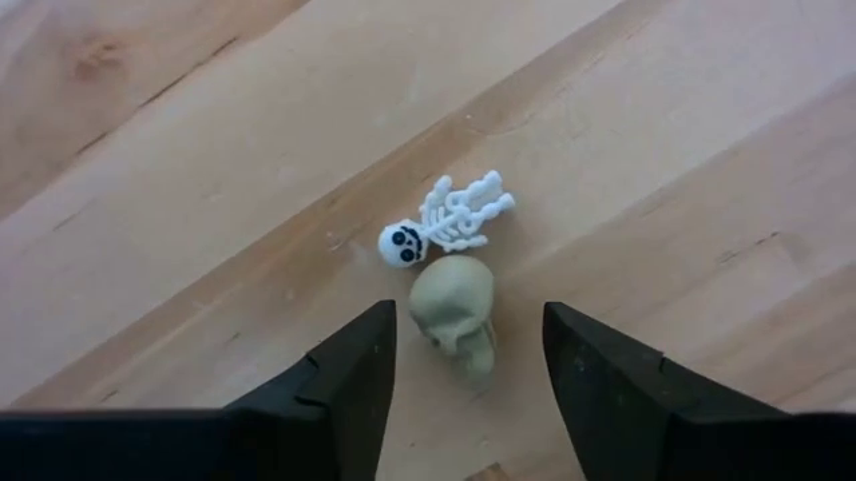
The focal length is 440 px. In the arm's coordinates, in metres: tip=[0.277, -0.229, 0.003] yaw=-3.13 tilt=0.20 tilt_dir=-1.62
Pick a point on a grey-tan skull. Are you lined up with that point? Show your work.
Grey-tan skull: at (455, 310)
Where the gripper would land: (472, 320)
Offset right in the image ~ -0.005 m
Offset up in the image ~ 0.005 m
Image right, in the arm's axes = (cos(yaw), sin(yaw)) = (cos(-3.13), sin(-3.13)) = (-1.000, -0.012)
Image up, in the arm's axes = (-sin(yaw), cos(yaw)) = (0.012, -1.000)
Move = offset right * image right + offset up * image up = -0.005 * (-1.000, -0.012) + 0.005 * (0.012, -1.000) = (0.005, -0.005) m
Target = tip + move = (0.277, -0.229) + (0.005, -0.005) = (0.282, -0.234) m
Distance to move = sqrt(0.005**2 + (-0.005)**2) = 0.007 m
Lined up (within 0.02 m)? 0.007 < 0.02, so yes
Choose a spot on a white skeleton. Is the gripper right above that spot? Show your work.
White skeleton: at (452, 218)
Where the gripper would land: (472, 320)
Offset right in the image ~ -0.005 m
Offset up in the image ~ 0.025 m
Image right, in the arm's axes = (cos(yaw), sin(yaw)) = (cos(-3.13), sin(-3.13)) = (-1.000, -0.012)
Image up, in the arm's axes = (-sin(yaw), cos(yaw)) = (0.012, -1.000)
Move = offset right * image right + offset up * image up = -0.005 * (-1.000, -0.012) + 0.025 * (0.012, -1.000) = (0.005, -0.025) m
Target = tip + move = (0.277, -0.229) + (0.005, -0.025) = (0.282, -0.254) m
Distance to move = sqrt(0.005**2 + (-0.025)**2) = 0.025 m
Lined up (within 0.02 m)? 0.025 >= 0.02, so no
